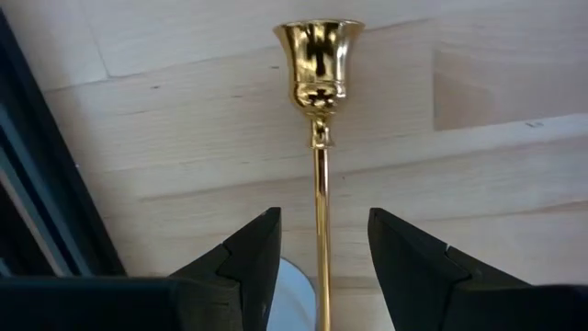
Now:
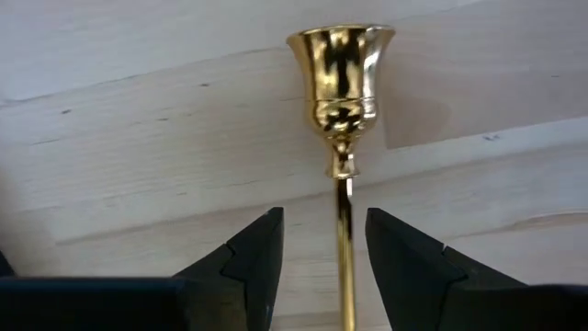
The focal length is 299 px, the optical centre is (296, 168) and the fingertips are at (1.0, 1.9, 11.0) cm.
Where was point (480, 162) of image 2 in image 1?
[522, 146]
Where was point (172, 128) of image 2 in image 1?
[245, 104]
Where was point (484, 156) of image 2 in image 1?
[525, 142]
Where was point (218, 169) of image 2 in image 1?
[277, 142]
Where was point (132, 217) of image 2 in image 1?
[202, 181]
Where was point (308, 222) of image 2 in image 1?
[354, 194]
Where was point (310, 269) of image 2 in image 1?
[356, 237]
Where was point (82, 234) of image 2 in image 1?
[159, 193]
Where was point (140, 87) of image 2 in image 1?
[220, 68]
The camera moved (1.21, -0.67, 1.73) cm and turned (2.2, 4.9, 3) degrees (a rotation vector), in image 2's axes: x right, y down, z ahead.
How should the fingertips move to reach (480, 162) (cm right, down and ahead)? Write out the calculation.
Match in image 1: (522, 146)
Lens distortion: small
With the camera's turn undone = (522, 146) rotated by (-2.2, -4.9, -3) degrees = (483, 148)
Parallax in y = 148 - 162 = -14 px
Pixels from centre = 148 - 168 = -20 px
Depth = (focal length × move down - pixels from centre × move ahead) / parallax = (299 × (-0.67) - (-20) × 1.73) / (-14) = (-200.33 - (-34.6)) / (-14) = -165.73 / (-14) = 11.8 cm
Right of the camera ≈ 7.4 cm
Down from the camera ≈ -0.3 cm
From the fingertips = (right, down, depth) - fingertips = (7.4, -0.3, 11.8) - (1.0, 1.9, 11.0) = (6.4, -2.2, 0.8) cm
Between the fingers? no
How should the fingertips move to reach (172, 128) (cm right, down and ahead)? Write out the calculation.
Match in image 1: (245, 104)
Lens distortion: small
With the camera's turn undone = (245, 104) rotated by (-2.2, -4.9, -3) degrees = (216, 118)
Parallax in x = 216 - 172 = 44 px
Pixels from centre = 216 - 296 = -80 px
Depth = (focal length × move right - pixels from centre × move ahead) / parallax = (299 × 1.21 - (-80) × 1.73) / 44 = (361.79 - (-138.4)) / 44 = 500.19 / 44 = 11.4 cm
Right of the camera = (x - centre x) × depth / focal length = (172 - 296) × 11.4 / 299 = -4.7 cm
Down from the camera = (y - centre y) × depth / focal length = (128 - 168) × 11.4 / 299 = -1.5 cm
From the fingertips = (right, down, depth) - fingertips = (-4.7, -1.5, 11.4) - (1.0, 1.9, 11.0) = (-5.7, -3.4, 0.4) cm
Between the fingers? no
